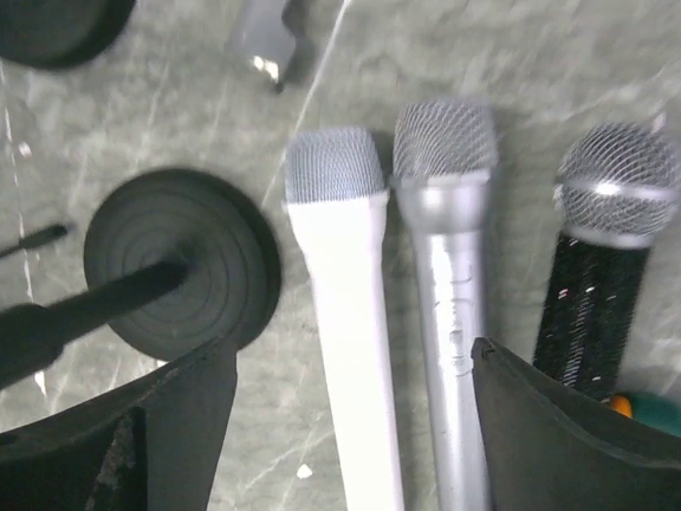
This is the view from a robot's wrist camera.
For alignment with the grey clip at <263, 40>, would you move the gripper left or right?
Left
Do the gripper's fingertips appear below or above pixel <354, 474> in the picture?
Above
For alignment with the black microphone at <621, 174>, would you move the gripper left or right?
Right
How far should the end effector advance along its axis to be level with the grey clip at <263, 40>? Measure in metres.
Roughly 0.151 m
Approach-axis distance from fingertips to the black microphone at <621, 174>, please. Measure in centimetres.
Roughly 7.9 cm
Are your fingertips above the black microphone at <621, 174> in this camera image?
No
